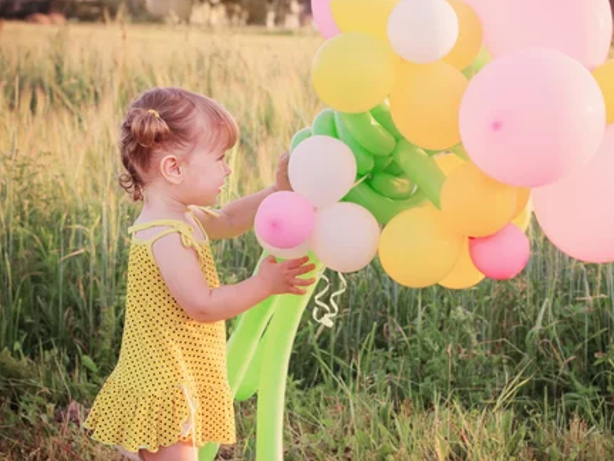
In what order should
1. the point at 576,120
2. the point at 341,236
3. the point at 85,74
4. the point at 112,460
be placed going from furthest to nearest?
1. the point at 85,74
2. the point at 112,460
3. the point at 341,236
4. the point at 576,120

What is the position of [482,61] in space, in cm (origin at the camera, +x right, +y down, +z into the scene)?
(34, -33, 170)

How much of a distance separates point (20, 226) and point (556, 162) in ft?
8.72

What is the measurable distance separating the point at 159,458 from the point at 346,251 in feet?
2.09

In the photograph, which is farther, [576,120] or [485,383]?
[485,383]

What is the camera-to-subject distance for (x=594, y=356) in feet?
9.60

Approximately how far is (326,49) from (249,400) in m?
1.70

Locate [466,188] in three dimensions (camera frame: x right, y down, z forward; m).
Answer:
(0.27, -0.07, 1.51)

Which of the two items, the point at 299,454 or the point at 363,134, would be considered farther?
the point at 299,454

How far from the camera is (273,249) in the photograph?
171 centimetres

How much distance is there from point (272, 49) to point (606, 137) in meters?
4.29

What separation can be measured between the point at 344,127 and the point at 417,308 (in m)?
1.64

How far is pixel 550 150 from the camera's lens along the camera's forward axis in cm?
137

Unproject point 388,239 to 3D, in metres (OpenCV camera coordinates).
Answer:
(0.15, 0.02, 1.63)

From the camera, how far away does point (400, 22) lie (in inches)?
58.7

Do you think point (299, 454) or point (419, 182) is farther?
point (299, 454)

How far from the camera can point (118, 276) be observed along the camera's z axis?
3439 millimetres

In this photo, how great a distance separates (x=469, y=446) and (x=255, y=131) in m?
2.17

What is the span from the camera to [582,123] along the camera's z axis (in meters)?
1.37

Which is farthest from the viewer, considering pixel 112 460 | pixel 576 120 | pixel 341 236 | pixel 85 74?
pixel 85 74

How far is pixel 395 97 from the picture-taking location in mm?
1574

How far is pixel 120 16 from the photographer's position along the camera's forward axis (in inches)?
181

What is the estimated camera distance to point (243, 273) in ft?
11.1
